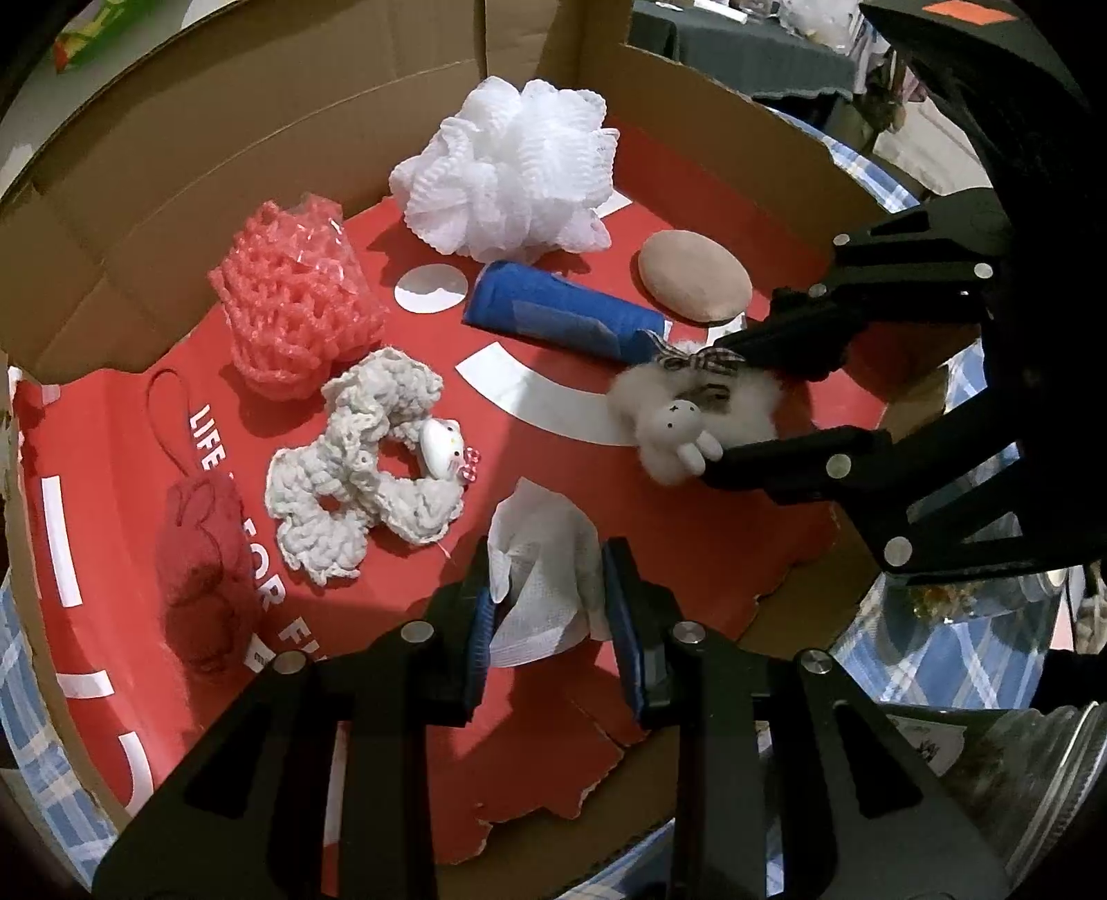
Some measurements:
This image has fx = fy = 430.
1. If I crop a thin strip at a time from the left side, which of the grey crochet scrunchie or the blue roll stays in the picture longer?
the blue roll
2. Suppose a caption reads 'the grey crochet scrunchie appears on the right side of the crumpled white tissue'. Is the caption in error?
yes
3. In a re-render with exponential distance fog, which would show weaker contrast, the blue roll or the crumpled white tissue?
the blue roll
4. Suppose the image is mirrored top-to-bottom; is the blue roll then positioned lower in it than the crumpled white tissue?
yes
